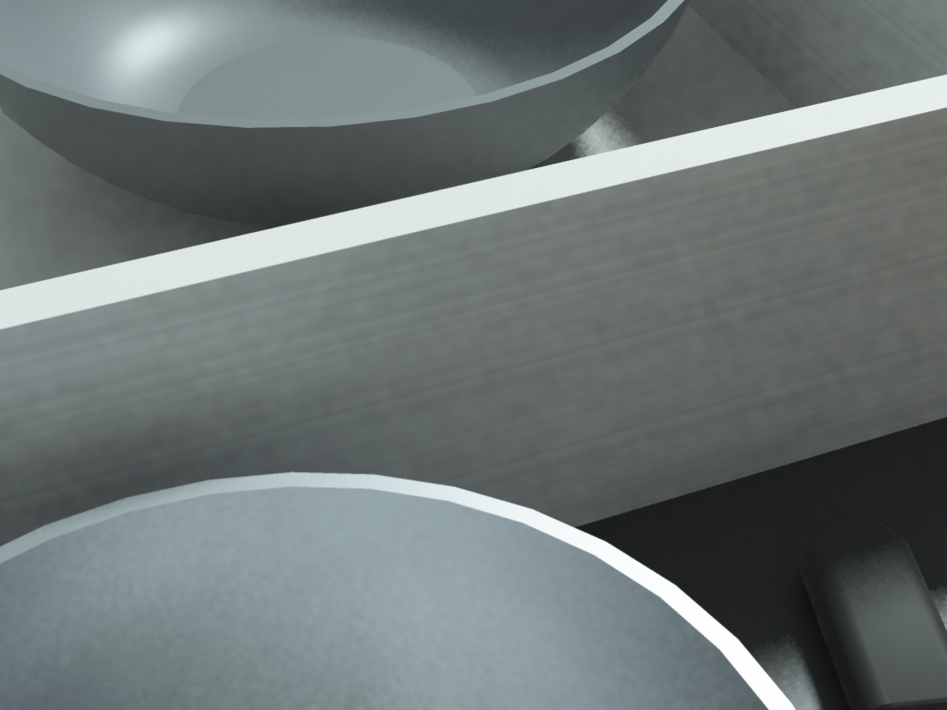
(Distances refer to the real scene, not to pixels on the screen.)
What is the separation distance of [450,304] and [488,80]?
165 millimetres

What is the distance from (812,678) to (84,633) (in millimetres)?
121

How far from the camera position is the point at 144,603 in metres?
0.247

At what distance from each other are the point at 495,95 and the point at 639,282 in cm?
5.8

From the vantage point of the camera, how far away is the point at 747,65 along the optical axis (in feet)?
1.418

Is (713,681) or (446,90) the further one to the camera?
(446,90)

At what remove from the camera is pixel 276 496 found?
245 millimetres

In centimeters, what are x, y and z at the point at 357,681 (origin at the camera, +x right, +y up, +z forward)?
(-1.8, -5.0, 25.4)

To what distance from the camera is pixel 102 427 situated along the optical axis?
25.3 cm

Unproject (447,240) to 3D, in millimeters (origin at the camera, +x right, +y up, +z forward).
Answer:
(-4, 18, 256)

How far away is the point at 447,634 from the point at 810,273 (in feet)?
0.308

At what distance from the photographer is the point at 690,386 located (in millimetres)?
298

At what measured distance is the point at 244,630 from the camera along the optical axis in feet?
0.827

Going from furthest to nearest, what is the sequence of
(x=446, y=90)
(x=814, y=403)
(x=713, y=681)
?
1. (x=446, y=90)
2. (x=814, y=403)
3. (x=713, y=681)

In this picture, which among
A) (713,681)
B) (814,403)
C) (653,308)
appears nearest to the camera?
(713,681)

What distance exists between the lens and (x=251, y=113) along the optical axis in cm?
40.8

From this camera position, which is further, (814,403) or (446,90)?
(446,90)

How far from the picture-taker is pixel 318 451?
273 mm

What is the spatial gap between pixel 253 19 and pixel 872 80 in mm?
162

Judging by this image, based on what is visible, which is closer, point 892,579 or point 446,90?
point 892,579

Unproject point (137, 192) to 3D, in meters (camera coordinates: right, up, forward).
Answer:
(-0.070, 0.034, 0.347)

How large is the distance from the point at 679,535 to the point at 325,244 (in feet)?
0.317

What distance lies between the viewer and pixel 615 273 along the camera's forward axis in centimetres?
27.4
